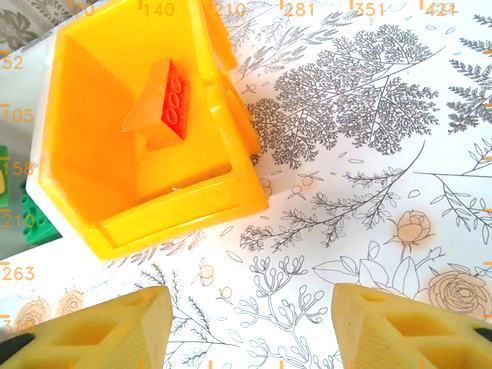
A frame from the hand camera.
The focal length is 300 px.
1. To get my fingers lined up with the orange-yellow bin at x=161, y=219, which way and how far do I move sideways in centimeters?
Left 5.3 cm.
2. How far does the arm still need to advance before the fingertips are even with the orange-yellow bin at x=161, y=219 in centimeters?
8.6 cm.
